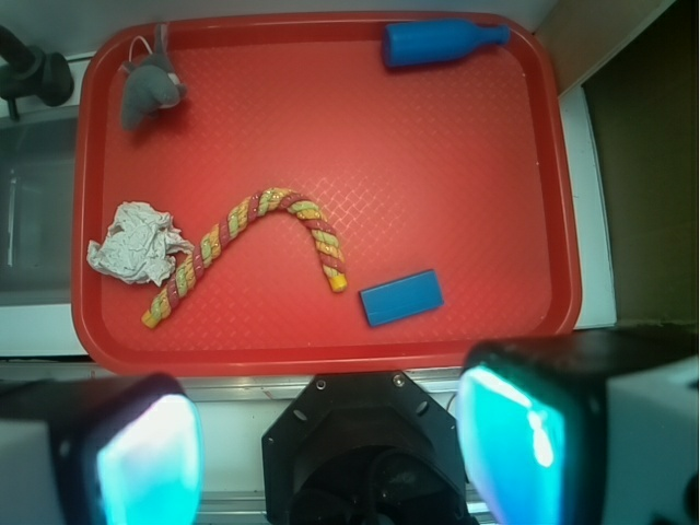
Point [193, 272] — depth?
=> I'd estimate 27.1 cm.
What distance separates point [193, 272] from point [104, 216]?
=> approx 9.9 cm
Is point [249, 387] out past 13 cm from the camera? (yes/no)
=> yes
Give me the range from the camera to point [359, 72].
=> The depth is 30.4 cm.
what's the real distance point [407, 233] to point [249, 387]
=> Around 17.5 cm.
